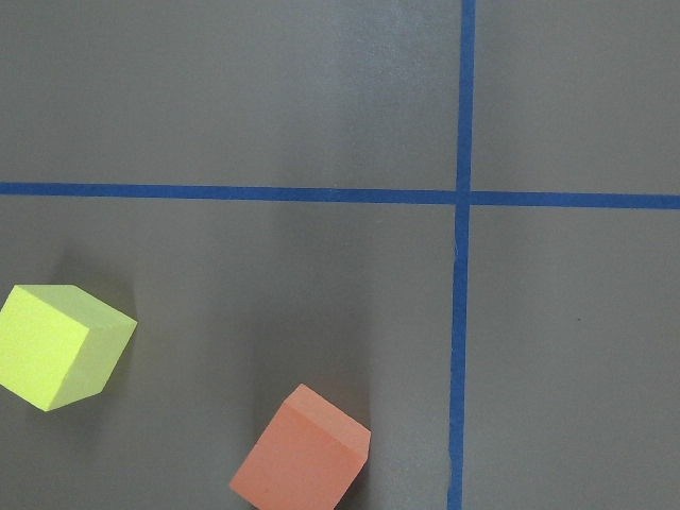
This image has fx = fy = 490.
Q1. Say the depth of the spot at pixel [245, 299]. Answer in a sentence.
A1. It's 36.5 cm away.

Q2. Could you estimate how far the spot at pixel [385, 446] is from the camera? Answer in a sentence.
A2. The camera is 35.0 cm from the spot at pixel [385, 446].

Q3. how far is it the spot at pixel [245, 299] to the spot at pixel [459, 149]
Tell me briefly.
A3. roughly 19.2 cm

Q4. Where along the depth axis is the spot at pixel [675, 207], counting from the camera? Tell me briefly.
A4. About 33.9 cm from the camera.

